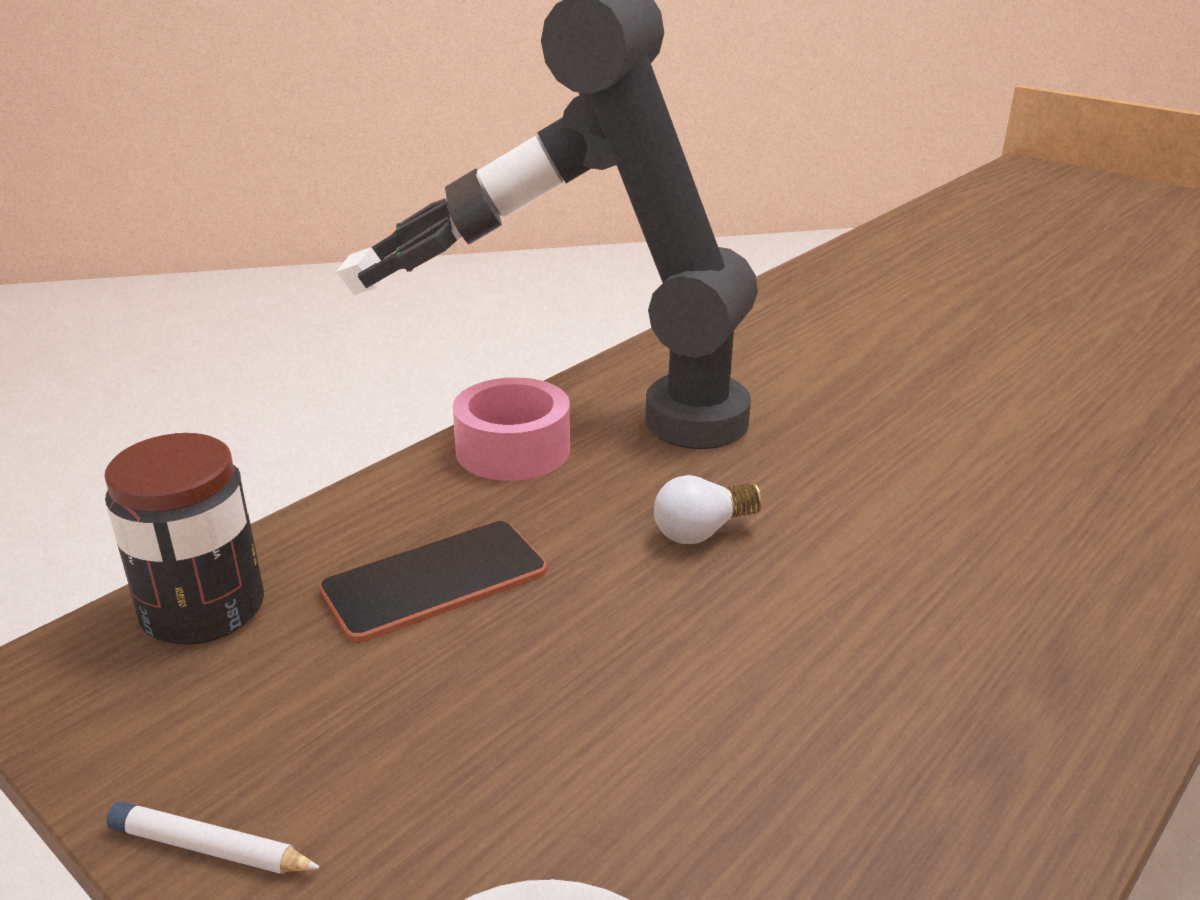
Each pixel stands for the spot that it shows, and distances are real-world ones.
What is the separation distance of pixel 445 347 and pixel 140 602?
195.5 centimetres

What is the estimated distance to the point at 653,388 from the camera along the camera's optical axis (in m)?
1.007

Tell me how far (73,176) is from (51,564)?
56.63 inches

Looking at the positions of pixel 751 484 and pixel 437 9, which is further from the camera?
pixel 437 9

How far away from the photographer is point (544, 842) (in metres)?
0.607

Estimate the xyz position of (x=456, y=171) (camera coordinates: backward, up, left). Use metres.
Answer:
(-3.080, 0.801, 0.413)

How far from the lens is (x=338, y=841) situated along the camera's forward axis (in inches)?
23.91

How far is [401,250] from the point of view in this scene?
41.89 inches

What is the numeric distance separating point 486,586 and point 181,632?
0.698 feet

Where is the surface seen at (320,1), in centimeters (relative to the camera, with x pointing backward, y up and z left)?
(-278.6, 116.7, 72.7)

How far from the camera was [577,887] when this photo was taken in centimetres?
55.7

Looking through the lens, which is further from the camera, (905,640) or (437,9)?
(437,9)

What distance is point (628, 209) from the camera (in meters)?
3.241

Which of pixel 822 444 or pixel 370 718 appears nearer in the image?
pixel 370 718

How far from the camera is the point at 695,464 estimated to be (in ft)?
3.142

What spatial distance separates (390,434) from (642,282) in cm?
102.9

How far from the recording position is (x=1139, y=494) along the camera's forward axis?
919mm

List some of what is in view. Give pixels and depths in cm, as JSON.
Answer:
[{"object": "cube", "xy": [356, 267], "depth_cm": 107.8}, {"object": "jar", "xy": [184, 537], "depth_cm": 69.9}]
